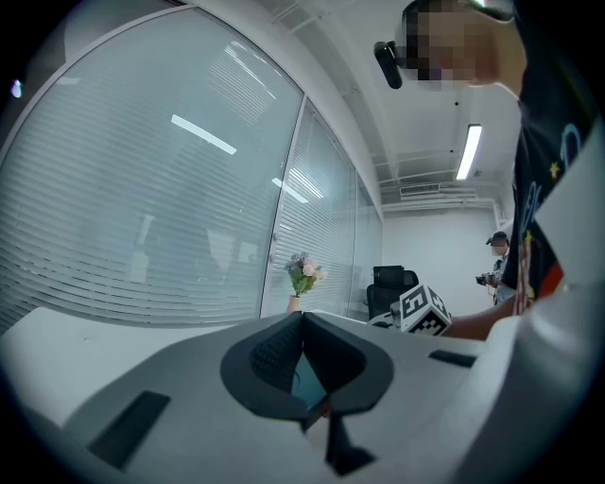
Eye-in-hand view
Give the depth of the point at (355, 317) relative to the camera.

161.5 centimetres.

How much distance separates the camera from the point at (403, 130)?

183.2 centimetres.

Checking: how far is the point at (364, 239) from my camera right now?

189.7 centimetres.

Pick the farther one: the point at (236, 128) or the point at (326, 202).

The point at (326, 202).

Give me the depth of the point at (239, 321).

49.5 centimetres.

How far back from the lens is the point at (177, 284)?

34.1 centimetres.

